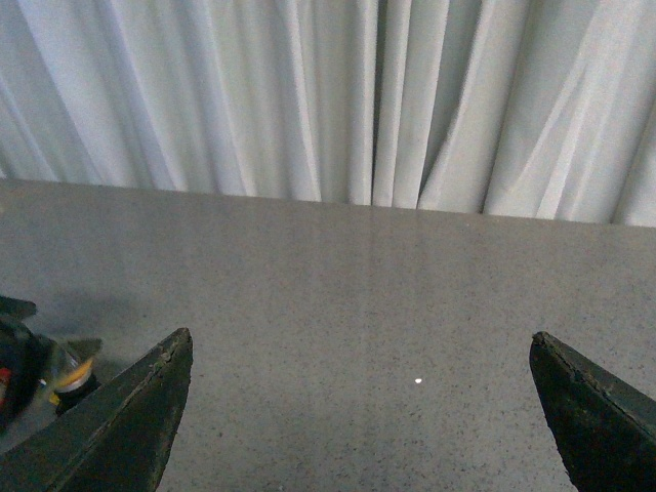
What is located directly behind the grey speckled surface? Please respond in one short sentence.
A pale curtain hangs directly behind the grey speckled surface.
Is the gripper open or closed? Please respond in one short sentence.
The gripper is open.
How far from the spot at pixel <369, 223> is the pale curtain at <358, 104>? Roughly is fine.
Approx. 18 cm.
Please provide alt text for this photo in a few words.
Gripper above a mostly bare grey surface
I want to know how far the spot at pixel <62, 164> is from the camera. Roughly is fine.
Approx. 81 cm.
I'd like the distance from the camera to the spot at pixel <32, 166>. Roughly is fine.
Approx. 82 cm.
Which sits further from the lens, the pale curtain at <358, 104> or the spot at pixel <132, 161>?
The spot at pixel <132, 161>.
